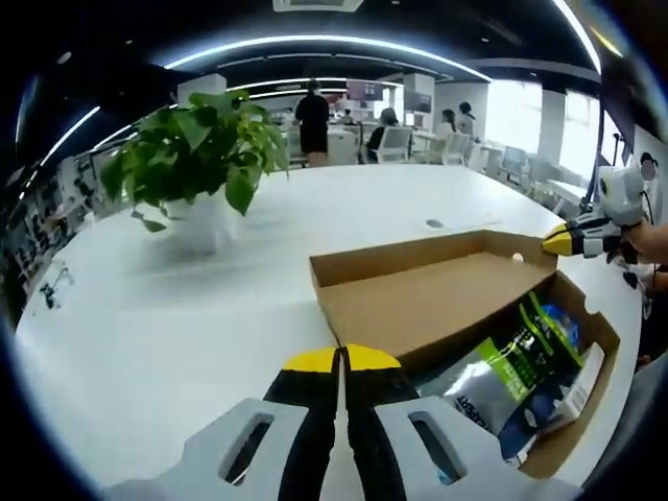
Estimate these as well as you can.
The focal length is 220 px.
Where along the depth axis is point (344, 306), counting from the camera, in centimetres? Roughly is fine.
22 cm
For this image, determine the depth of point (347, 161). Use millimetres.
2900 mm
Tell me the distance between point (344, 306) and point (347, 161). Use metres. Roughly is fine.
2.97 m
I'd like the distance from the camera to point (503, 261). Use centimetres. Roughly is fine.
26 cm
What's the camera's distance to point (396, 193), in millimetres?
631 mm
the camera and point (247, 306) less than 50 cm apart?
yes
